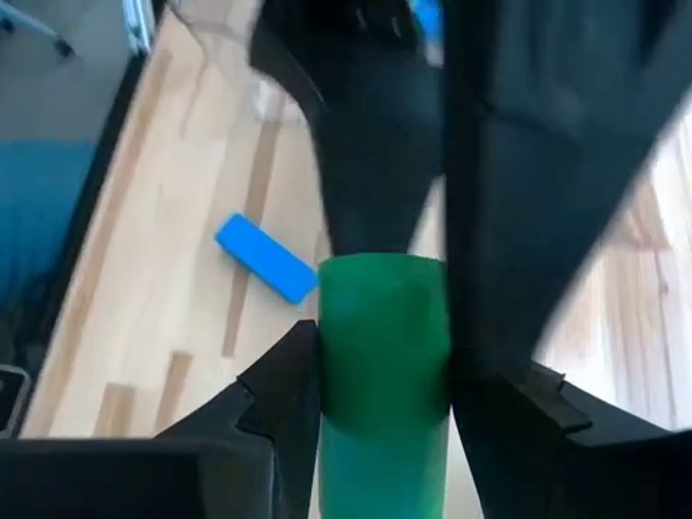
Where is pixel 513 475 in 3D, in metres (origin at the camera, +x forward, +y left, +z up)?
(0.070, -0.025, -0.032)

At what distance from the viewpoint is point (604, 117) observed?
6.1 centimetres

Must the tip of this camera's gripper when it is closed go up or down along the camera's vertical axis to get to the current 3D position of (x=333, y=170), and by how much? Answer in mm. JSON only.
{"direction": "up", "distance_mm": 41}

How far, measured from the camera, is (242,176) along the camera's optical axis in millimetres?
352

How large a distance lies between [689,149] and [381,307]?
12.04 inches

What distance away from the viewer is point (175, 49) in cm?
41.9

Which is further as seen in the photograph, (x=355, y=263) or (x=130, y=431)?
(x=130, y=431)

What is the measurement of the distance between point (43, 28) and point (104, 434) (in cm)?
187.6

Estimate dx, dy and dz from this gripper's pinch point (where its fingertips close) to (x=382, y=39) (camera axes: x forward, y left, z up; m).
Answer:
(0.016, 0.000, 0.078)

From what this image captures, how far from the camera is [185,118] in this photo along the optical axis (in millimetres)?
385

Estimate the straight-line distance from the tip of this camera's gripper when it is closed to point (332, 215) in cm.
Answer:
3.4

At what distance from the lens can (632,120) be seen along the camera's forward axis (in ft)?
0.203

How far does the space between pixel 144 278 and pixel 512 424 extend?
0.316 metres

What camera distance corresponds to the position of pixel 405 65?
126 mm

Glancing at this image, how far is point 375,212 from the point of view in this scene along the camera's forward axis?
0.120 meters

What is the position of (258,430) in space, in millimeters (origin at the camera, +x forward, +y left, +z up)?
(60, 11, -22)

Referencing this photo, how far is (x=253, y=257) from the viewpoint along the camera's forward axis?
30.8 cm

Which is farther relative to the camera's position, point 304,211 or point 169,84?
point 169,84

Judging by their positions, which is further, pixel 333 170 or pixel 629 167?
pixel 333 170

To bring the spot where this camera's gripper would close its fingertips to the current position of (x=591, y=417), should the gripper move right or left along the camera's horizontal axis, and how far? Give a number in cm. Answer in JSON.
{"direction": "right", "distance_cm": 2.3}

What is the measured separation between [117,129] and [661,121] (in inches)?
16.49

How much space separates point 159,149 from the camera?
37.8 cm

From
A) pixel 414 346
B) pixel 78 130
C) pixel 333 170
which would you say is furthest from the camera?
pixel 78 130

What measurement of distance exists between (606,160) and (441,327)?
43 mm

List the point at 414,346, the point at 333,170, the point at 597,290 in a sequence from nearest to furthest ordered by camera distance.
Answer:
the point at 414,346, the point at 333,170, the point at 597,290

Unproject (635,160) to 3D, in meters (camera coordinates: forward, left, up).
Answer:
(0.064, -0.040, 0.014)

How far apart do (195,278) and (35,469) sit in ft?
0.996
